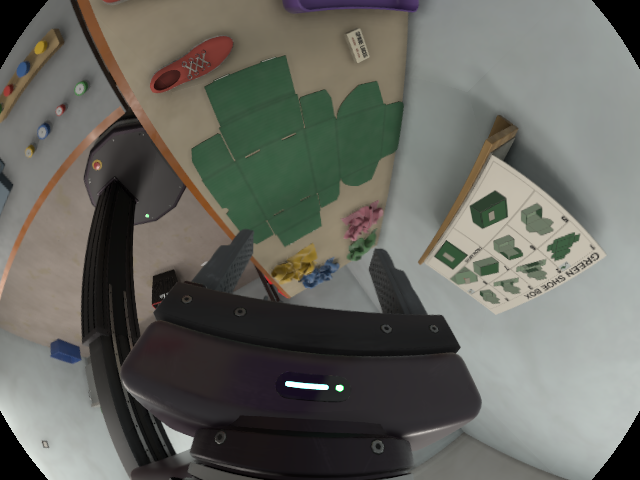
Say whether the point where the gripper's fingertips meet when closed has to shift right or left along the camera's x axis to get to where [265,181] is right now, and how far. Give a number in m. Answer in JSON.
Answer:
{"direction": "left", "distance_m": 0.124}

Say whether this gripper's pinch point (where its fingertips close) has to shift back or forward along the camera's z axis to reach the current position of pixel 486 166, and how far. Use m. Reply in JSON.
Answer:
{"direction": "forward", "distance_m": 0.108}

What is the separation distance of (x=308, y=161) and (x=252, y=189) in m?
0.154

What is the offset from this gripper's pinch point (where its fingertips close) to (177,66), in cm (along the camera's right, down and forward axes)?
(-19.0, -24.6, 2.2)

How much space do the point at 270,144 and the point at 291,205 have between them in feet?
0.702

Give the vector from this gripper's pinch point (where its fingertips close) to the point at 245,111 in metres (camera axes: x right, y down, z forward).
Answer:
(-0.132, -0.245, 0.175)

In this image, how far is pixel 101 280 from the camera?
0.383 metres

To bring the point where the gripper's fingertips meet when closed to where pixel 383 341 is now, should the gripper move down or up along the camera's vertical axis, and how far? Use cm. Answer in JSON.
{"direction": "down", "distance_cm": 2.5}

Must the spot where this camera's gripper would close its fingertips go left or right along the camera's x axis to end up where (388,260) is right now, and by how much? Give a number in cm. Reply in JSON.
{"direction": "right", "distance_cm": 5.2}

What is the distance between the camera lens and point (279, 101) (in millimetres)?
357

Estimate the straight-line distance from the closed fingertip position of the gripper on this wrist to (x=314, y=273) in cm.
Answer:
85.5

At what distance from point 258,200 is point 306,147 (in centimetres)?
17.7

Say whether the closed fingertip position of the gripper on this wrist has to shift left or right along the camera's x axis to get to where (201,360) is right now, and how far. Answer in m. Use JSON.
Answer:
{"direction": "left", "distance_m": 0.026}

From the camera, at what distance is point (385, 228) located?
1063 mm

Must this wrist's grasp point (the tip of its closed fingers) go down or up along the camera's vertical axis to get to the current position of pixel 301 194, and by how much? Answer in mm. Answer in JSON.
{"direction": "up", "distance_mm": 135}

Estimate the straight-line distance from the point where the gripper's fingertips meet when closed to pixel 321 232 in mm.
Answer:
653

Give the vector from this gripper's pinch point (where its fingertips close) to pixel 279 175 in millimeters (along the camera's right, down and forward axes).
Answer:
(-92, -163, 341)

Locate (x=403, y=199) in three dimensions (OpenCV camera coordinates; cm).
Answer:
(32.3, -15.6, 79.3)

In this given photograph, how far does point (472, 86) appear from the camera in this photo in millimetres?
298

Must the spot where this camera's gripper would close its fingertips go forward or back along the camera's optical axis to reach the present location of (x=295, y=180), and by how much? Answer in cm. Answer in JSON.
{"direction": "forward", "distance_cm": 38.2}
